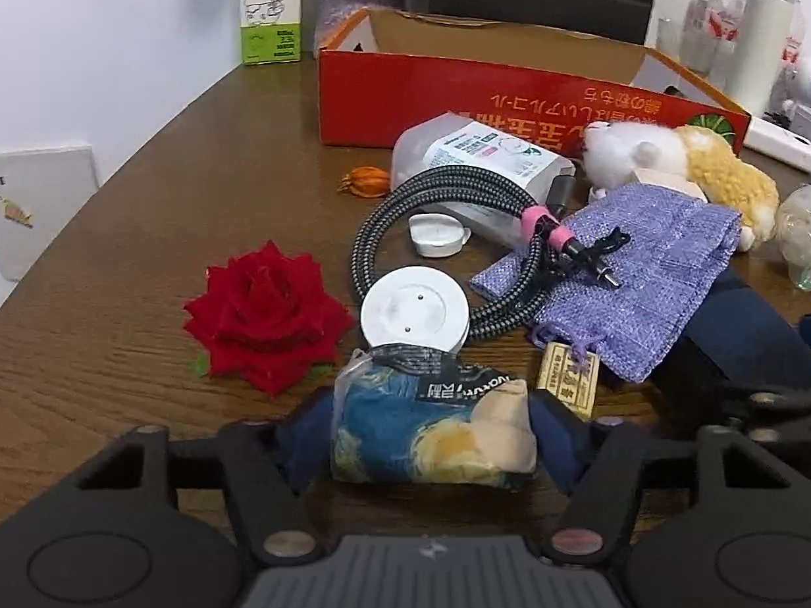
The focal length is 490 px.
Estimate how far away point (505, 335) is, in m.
0.207
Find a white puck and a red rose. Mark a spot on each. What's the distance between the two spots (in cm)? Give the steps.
White puck: at (413, 315), depth ~ 18.1 cm
Red rose: at (264, 315), depth ~ 16.3 cm
Difference across the image ~ 5.1 cm
Depth difference = 18.1 - 16.3 = 1.8 cm
Total distance = sqrt(difference across the image**2 + depth difference**2) = sqrt(5.1**2 + 1.8**2) = 5.4 cm
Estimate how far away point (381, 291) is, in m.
0.188
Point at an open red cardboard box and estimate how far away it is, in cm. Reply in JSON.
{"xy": [505, 101], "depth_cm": 31.7}
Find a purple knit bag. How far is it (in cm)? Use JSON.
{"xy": [630, 272], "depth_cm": 19.2}
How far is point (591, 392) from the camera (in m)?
0.170
